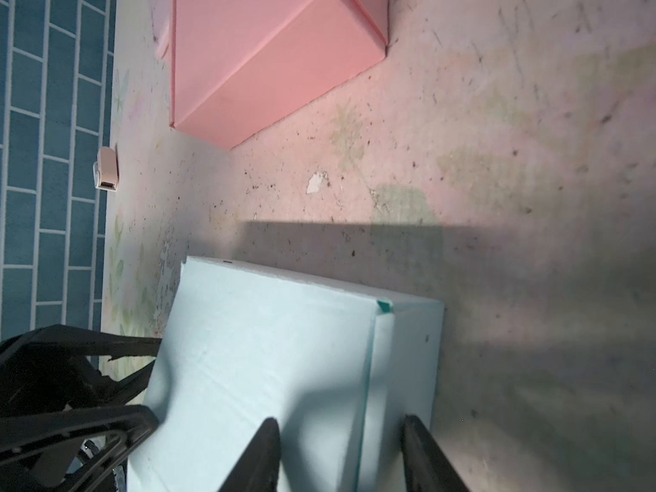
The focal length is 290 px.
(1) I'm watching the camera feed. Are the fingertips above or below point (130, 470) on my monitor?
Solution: above
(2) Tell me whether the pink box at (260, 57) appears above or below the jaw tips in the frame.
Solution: above
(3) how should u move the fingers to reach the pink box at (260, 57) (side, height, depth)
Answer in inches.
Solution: 1.3 in to the left / 4.3 in up / 4.0 in forward
